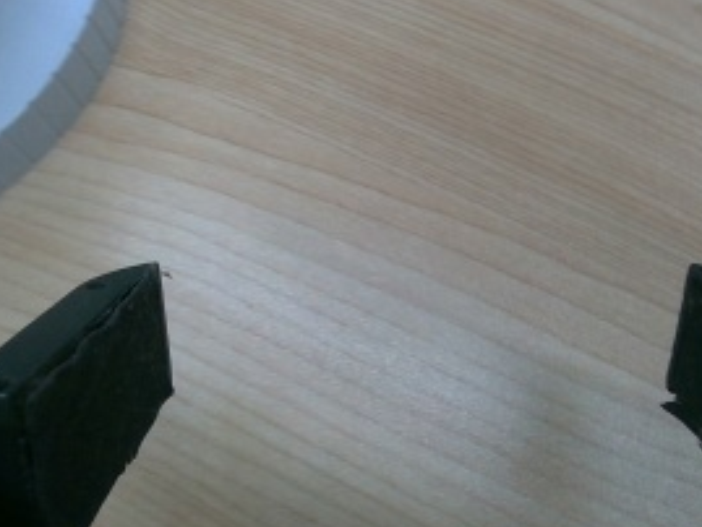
Where along the depth axis is the surface at [45, 163], counting from the camera? 6.1 inches
Any idea how far the surface at [392, 6] is from the surface at [371, 90]? 1.3 inches
What's the distance between the surface at [580, 423] and the surface at [643, 168]? 2.8 inches
Tell me how far it is between the surface at [233, 350] and the surface at [215, 181]. 1.8 inches
Say the depth of the surface at [371, 90]. 6.3 inches
Can you tell if the surface at [580, 423] is closer to the camera than the surface at [215, 181]? Answer yes or no. yes
Find the difference in distance from the camera, the surface at [392, 6] versus the surface at [643, 168]. 0.9 inches
Guess how far the surface at [233, 350] is from the lens. 5.3 inches
